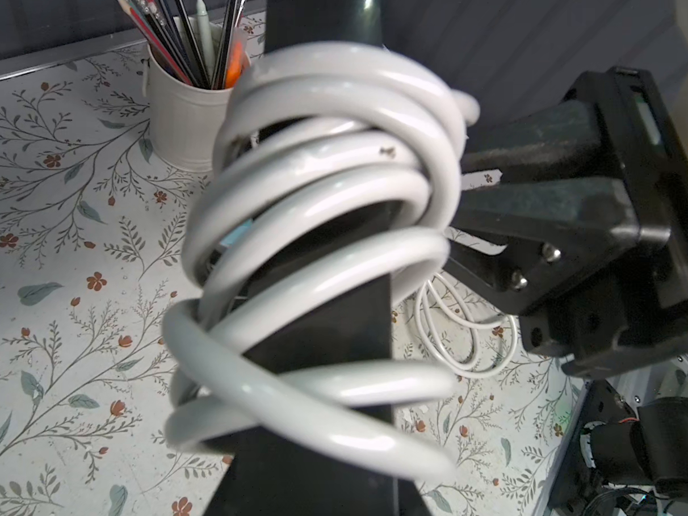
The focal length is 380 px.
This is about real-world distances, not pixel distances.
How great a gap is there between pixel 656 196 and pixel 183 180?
0.41m

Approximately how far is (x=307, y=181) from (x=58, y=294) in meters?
0.35

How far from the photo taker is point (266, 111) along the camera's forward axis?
0.07 metres

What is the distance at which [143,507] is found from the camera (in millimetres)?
287

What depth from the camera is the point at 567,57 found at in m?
0.58

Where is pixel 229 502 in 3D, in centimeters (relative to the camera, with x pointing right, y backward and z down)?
(-2.3, -7.3, 4.5)

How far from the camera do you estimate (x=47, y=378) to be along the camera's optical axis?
292 millimetres

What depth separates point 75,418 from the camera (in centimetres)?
29.0

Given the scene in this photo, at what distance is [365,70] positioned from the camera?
0.07 meters

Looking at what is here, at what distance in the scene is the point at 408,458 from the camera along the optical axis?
0.221 ft

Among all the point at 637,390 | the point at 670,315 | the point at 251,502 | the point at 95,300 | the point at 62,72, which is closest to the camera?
the point at 251,502

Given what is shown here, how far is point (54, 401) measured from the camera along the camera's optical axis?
288mm

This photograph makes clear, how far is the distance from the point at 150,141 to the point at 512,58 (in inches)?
21.71

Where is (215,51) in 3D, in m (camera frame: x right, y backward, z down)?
(-0.133, -0.383, -0.198)

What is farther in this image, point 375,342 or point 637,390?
point 637,390

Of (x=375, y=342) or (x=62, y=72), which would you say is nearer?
(x=375, y=342)

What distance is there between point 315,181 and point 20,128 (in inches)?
17.52

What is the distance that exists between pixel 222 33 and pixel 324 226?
0.37 metres

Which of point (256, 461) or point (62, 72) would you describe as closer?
point (256, 461)

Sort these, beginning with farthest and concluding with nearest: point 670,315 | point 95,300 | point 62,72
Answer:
point 62,72 > point 95,300 > point 670,315

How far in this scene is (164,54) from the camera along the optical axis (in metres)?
0.34

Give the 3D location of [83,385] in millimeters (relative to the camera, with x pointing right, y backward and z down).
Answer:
(-218, -301, 99)

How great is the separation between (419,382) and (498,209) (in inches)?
3.04
